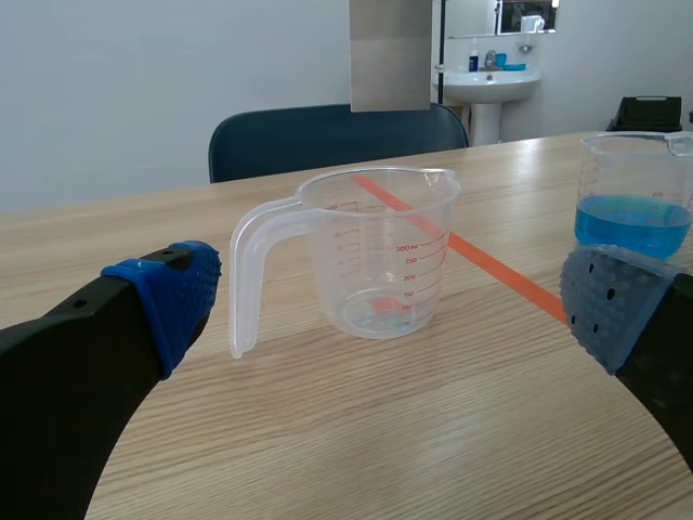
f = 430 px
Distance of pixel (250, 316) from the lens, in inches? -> Approximately 9.2 in
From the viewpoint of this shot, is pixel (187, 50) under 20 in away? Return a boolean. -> False
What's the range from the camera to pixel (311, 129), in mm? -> Approximately 704 mm
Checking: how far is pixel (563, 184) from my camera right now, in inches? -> Approximately 20.5 in
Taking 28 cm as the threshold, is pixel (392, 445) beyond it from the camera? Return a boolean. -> False
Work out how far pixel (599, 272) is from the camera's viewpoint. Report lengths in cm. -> Approximately 8.9 cm
